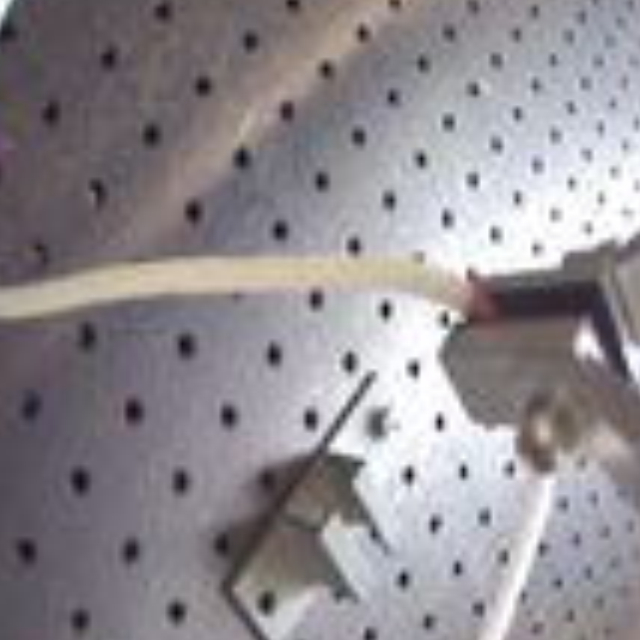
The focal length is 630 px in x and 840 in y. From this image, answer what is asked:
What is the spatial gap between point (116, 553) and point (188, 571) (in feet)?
0.089

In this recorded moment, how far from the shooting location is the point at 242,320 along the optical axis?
223 millimetres

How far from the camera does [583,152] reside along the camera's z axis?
355 millimetres

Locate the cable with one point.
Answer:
(218, 278)

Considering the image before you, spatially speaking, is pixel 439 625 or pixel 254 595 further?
pixel 439 625

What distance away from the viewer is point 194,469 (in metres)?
0.211

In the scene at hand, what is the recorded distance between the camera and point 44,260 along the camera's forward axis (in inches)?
7.47

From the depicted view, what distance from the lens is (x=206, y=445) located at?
0.703ft

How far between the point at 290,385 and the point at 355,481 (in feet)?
0.123

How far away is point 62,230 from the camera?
0.186 metres

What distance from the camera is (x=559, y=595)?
338 millimetres

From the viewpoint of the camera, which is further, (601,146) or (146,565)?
(601,146)

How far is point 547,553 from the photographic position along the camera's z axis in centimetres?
33.0

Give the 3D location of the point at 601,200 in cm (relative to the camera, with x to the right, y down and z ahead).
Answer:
(17.6, -5.8, 36.7)

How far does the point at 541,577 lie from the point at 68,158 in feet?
0.942

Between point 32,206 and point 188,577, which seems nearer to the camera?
point 32,206

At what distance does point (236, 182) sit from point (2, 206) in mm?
82

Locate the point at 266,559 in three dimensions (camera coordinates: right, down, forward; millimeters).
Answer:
(-20, 65, 222)
